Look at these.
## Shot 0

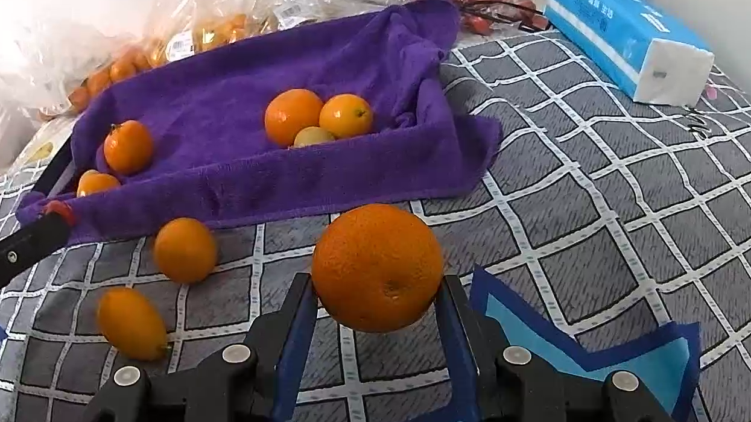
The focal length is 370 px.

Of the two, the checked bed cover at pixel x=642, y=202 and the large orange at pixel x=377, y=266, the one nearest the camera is the large orange.
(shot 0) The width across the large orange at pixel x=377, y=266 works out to 3.9cm.
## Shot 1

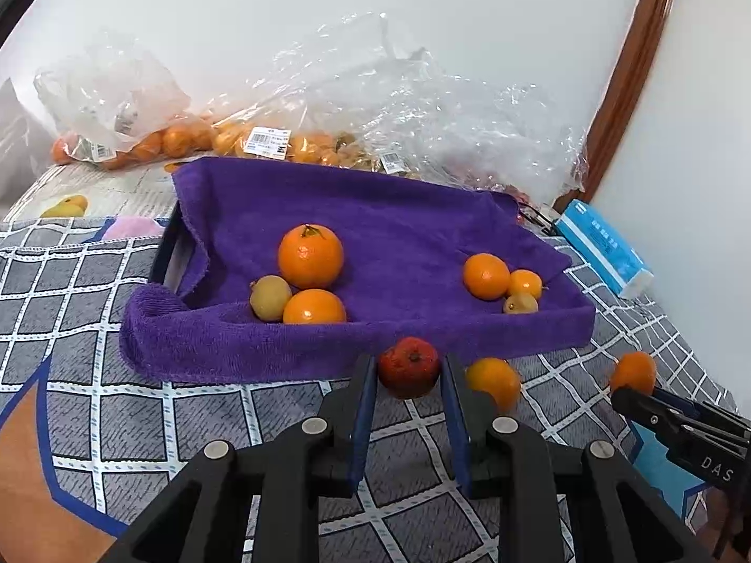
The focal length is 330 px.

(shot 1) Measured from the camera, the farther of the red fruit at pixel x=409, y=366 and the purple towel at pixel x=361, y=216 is the purple towel.
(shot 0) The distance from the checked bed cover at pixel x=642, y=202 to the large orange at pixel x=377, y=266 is 14.9cm.
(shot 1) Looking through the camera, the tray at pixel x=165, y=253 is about 15.1cm away.
